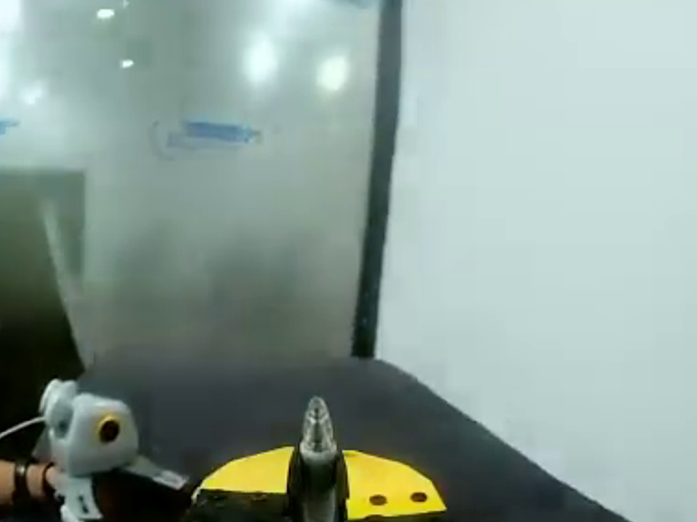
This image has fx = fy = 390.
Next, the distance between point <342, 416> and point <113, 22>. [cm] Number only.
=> 108.5
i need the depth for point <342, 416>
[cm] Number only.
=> 63.7
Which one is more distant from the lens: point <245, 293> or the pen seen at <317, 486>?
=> point <245, 293>
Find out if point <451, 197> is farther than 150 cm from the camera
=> No.
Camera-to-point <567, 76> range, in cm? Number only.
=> 48.0
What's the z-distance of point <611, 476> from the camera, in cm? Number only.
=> 36.5
